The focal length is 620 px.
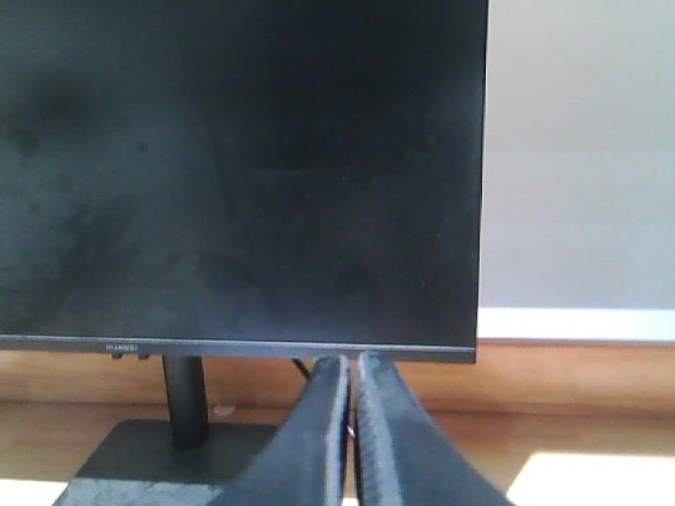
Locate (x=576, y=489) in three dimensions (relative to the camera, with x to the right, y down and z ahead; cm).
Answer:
(21.1, 20.8, 54.5)

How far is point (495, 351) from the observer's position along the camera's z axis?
2.089ft

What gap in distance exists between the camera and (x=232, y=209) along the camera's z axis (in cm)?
44.0

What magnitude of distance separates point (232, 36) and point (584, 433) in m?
0.500

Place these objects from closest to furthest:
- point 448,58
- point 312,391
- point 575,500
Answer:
point 312,391 < point 448,58 < point 575,500

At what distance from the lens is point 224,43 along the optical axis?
16.17 inches

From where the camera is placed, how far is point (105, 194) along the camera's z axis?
0.452 meters

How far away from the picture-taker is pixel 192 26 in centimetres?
41.2

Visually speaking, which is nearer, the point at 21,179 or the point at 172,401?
the point at 21,179

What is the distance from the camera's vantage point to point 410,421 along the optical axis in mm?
91

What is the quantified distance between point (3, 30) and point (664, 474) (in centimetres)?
64.7

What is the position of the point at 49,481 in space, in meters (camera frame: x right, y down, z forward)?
(-0.265, 0.211, 0.583)

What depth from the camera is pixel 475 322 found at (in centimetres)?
43.9

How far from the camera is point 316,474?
0.251ft

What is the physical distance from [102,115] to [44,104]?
4.3cm

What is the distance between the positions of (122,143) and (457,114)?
0.233 m

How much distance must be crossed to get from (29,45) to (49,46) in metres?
0.015

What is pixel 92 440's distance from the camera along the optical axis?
25.33 inches

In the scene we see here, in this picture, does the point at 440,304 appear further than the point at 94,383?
No

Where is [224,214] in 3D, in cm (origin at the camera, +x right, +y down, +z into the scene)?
(-8.0, -2.7, 44.2)

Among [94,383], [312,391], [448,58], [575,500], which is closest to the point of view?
[312,391]

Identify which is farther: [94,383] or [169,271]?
[94,383]

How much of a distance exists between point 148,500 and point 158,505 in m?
0.011
